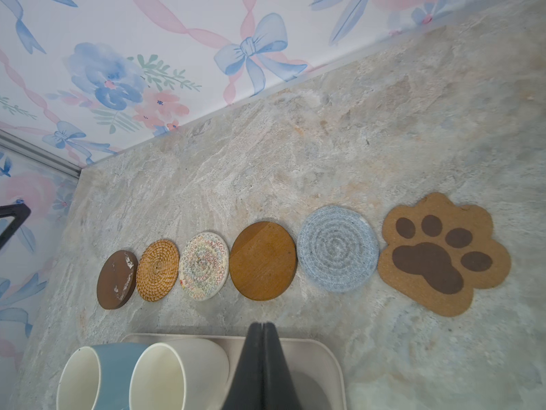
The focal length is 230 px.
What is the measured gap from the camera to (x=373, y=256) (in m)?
0.288

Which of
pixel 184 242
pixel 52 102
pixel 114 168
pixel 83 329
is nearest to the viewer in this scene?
pixel 184 242

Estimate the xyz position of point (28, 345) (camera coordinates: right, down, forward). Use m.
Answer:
(-0.576, 0.311, 0.507)

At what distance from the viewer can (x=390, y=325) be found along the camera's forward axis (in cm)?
26.5

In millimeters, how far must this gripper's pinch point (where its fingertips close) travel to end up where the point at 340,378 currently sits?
219

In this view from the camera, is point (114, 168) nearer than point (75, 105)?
No

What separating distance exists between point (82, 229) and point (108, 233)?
118mm

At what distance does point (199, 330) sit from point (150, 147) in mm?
437

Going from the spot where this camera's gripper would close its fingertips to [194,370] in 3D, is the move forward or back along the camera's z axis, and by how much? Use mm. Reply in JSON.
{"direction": "forward", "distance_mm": 146}

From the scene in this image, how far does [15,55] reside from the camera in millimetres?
405

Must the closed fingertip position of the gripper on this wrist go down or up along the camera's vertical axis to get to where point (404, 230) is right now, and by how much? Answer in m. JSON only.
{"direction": "up", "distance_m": 0.022}

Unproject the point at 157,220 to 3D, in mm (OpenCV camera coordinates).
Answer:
(-244, 30, 472)

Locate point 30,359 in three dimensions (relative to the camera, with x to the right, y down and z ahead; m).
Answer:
(-0.552, 0.330, 0.489)

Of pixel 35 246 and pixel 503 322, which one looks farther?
pixel 35 246

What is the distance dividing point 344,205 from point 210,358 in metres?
0.254

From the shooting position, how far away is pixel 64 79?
452 mm

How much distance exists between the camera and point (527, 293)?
0.234 meters

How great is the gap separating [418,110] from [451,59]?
85mm

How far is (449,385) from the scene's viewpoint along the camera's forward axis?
9.14 inches

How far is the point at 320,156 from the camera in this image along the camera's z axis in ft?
1.217

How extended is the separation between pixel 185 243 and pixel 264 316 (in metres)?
0.199

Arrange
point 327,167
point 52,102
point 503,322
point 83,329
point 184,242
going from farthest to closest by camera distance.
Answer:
point 52,102
point 83,329
point 184,242
point 327,167
point 503,322

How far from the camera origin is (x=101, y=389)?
0.858ft

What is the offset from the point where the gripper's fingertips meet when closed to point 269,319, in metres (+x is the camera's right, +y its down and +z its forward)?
(0.000, 0.098, 0.223)

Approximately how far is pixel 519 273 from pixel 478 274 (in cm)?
3.4

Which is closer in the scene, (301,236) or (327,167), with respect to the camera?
(301,236)

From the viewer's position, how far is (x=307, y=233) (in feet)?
1.082
